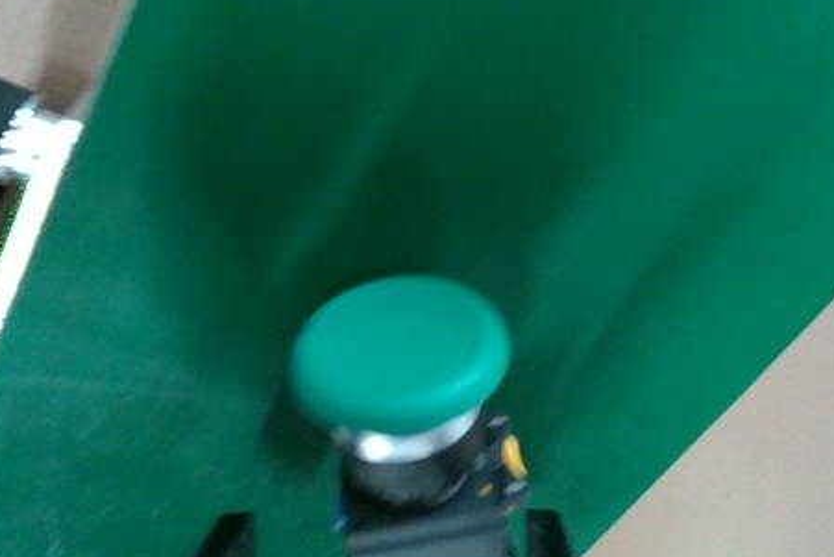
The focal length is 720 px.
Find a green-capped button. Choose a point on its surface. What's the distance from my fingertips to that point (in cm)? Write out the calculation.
Where the fingertips would meet: at (391, 545), depth ≈ 16.4 cm
Green-capped button: at (400, 354), depth ≈ 12.1 cm
Ahead = object depth − fingertip depth = 12.1 − 16.4 = -4.3 cm
Right of the fingertips ≈ 0.4 cm
Down from the fingertips ≈ -4.9 cm
Distance = √(ahead² + right² + down²) = √((-4.3)² + 0.4² + (-4.9)²) = 6.5 cm
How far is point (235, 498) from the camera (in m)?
0.164
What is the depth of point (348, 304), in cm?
13.3
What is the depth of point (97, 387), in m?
0.142
